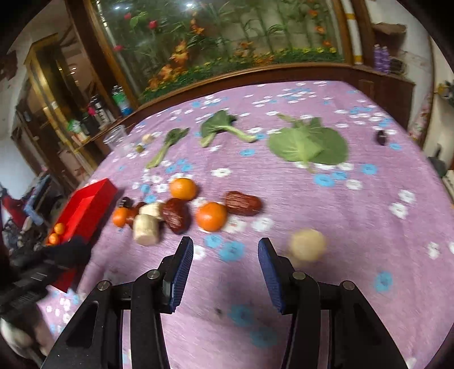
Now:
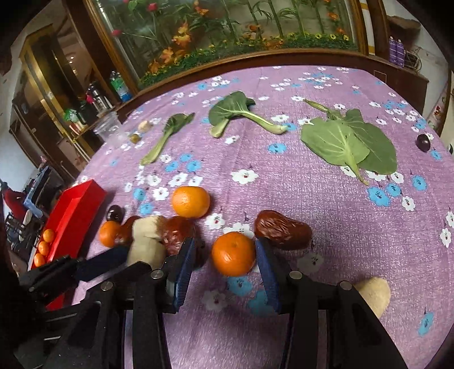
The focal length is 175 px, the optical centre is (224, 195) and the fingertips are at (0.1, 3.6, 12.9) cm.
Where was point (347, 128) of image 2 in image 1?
[303, 133]
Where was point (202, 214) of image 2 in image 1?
[190, 198]
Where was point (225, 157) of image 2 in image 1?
[209, 161]
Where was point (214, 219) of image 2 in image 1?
[199, 201]
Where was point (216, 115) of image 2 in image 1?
[205, 129]
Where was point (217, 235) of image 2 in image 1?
[200, 209]
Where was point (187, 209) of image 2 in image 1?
[180, 192]
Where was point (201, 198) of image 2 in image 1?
[191, 186]
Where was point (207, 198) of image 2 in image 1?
[195, 187]
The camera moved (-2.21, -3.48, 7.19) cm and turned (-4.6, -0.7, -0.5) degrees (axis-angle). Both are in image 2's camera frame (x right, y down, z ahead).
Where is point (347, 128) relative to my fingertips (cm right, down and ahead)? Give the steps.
Same point in image 1: (303, 133)
Lens distortion: too large to triangulate
Estimated depth ≈ 15.9 cm
Right of the camera ≈ 14.7 cm
Down from the camera ≈ -8.1 cm
From the fingertips = (right, down, depth) − fingertips = (14.7, -8.1, 15.9) − (0.1, 3.6, 12.9) = (14.6, -11.7, 3.0) cm
Between the fingers? no
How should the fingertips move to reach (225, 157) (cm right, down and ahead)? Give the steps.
Same point in image 1: (209, 161)
Lens distortion: small
With the camera's turn undone = (209, 161) rotated by (4.6, 0.7, 0.5) degrees = (211, 146)
Shift in x = 211 − 225 = -14 px
Pixels from centre = 211 − 224 = -13 px
Depth = (focal length × move right − pixels from centre × move ahead) / shift = (175 × (-2.21) − (-13) × 7.19) / (-14) = (-386.75 − (-93.47)) / (-14) = -293.28 / (-14) = 20.9 cm
Right of the camera = (x − centre x) × depth / focal length = (225 − 224) × 20.9 / 175 = 0.1 cm
Down from the camera = (y − centre y) × depth / focal length = (157 − 195) × 20.9 / 175 = -4.5 cm
From the fingertips = (right, down, depth) − fingertips = (0.1, -4.5, 20.9) − (0.1, 3.6, 12.9) = (0.0, -8.1, 8.0) cm
Between the fingers? no
